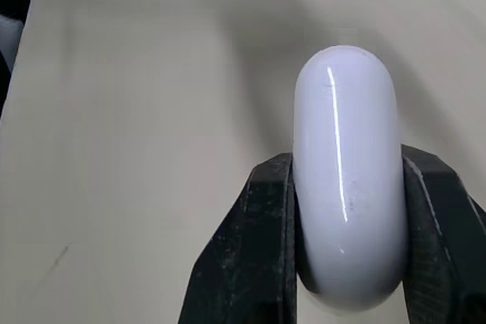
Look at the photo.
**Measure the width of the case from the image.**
I'd estimate 0.8 inches.

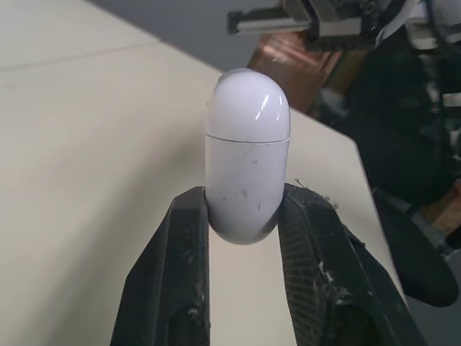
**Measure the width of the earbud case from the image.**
I'd estimate 0.8 inches.

